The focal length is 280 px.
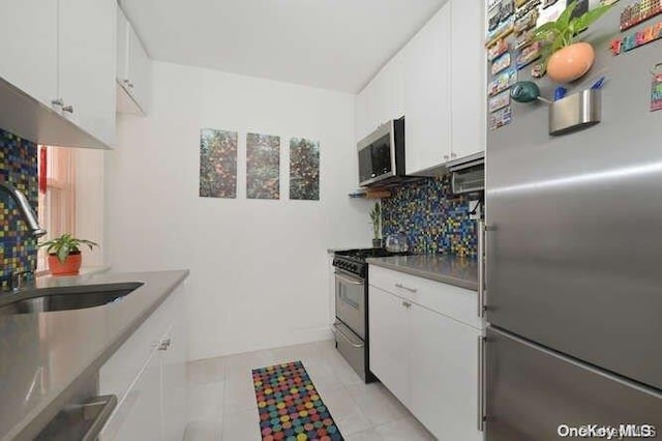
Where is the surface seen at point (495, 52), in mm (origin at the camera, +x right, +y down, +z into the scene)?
(697, -711, 1184)

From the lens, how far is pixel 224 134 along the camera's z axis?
2.60 meters

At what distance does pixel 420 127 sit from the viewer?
194 centimetres

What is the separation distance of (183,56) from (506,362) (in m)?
2.99

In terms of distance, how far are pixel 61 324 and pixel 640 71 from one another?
1.67m

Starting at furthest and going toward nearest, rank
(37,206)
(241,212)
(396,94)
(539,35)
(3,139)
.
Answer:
(241,212) > (396,94) > (37,206) > (3,139) > (539,35)

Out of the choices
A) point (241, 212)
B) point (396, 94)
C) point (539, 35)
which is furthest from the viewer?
point (241, 212)

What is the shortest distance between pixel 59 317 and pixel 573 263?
153 centimetres

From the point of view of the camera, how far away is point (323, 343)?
2830 millimetres

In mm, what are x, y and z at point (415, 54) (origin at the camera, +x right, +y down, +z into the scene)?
(601, -1184, 1997)

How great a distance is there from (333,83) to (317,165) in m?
0.82

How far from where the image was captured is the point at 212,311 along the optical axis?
8.36 ft

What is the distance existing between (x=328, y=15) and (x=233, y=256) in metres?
2.07

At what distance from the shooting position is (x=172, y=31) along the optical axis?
204 centimetres

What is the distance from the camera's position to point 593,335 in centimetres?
82

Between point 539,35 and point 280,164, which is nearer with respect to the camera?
point 539,35

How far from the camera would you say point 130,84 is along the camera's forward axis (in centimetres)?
191

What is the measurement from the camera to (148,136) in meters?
2.38

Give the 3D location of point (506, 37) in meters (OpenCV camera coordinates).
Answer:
(0.71, -0.74, 1.14)

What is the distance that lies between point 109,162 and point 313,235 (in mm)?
1849

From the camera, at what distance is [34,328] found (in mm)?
725

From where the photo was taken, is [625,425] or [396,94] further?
[396,94]
